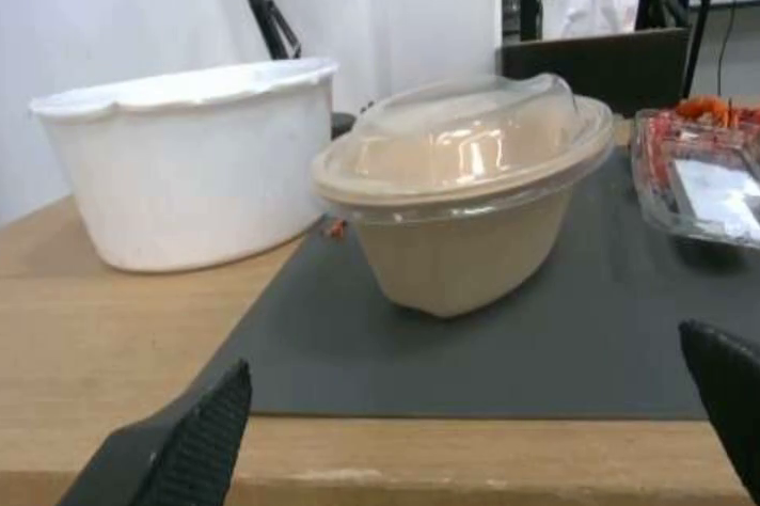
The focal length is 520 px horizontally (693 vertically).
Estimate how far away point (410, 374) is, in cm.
23.9
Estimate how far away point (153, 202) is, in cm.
34.4
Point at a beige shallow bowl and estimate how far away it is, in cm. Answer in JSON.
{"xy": [453, 177], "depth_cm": 23.0}
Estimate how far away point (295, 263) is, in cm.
36.5
